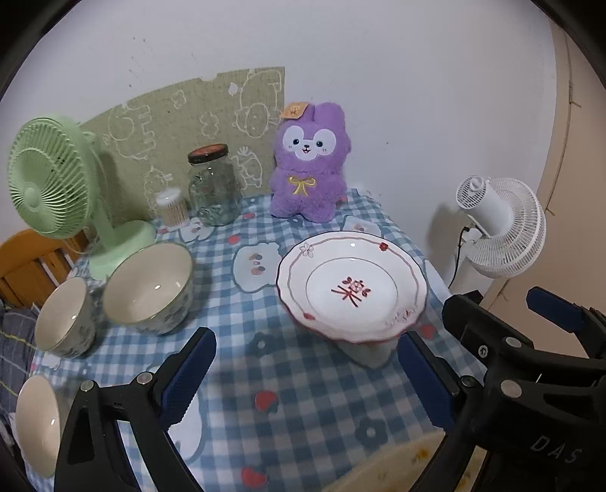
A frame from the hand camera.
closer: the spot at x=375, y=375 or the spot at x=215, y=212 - the spot at x=375, y=375
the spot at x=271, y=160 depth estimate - 43.6 cm
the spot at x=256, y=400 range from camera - 18.8 cm
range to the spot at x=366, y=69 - 33.1 cm
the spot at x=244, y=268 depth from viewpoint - 32.0 cm
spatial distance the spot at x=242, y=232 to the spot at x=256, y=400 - 27.6 cm
